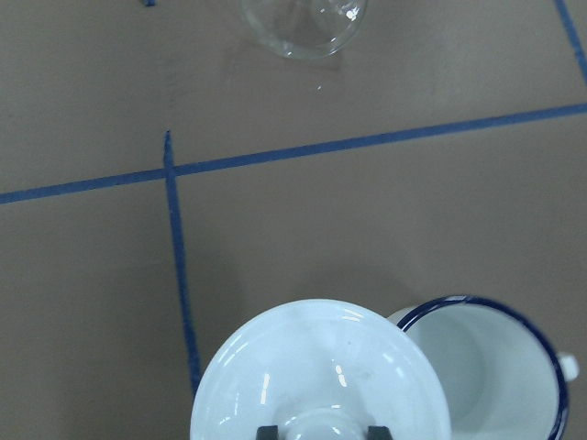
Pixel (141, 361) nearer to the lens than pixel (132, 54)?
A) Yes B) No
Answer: A)
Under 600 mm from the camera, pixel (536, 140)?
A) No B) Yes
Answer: B)
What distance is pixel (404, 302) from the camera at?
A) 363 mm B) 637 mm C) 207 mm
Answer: A)
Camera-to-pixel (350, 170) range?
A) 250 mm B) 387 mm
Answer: B)
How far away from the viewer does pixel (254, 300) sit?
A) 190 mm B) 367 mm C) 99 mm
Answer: B)
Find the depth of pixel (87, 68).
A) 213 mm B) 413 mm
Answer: B)
